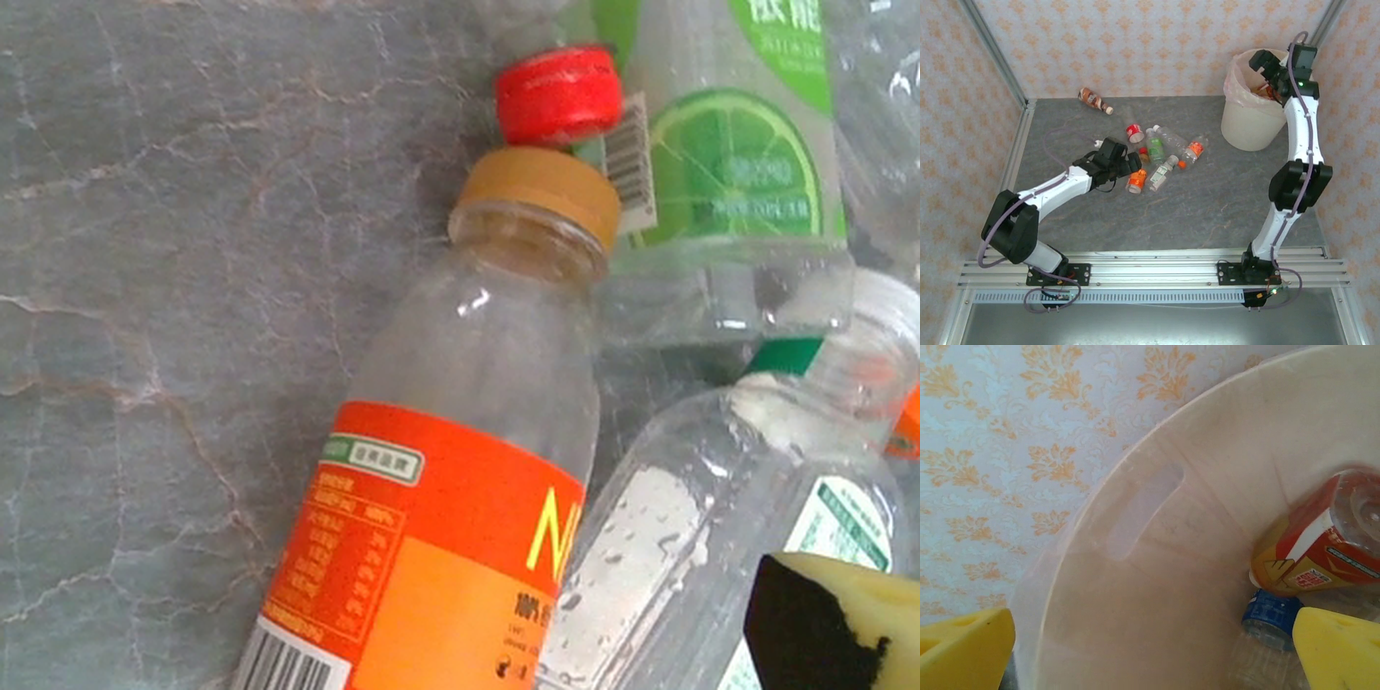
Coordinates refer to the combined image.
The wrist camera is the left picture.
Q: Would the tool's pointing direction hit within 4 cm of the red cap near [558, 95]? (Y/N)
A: N
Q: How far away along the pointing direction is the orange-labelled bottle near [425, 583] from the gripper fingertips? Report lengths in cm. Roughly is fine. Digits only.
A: 4
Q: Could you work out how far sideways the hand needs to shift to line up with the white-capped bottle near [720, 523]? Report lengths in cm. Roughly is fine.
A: right 8
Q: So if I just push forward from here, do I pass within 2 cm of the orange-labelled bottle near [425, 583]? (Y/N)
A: N
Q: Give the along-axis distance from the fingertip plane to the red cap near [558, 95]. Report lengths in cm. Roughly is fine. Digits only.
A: 12
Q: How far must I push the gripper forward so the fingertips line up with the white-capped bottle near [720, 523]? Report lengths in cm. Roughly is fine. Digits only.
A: 7
